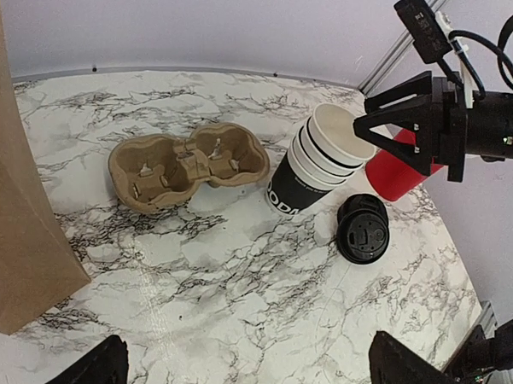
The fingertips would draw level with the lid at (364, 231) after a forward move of 297 millimeters.
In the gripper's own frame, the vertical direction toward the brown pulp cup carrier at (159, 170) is down.
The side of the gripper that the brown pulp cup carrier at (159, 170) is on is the left.
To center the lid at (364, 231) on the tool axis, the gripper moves 180 millimeters to the right and 124 millimeters down.
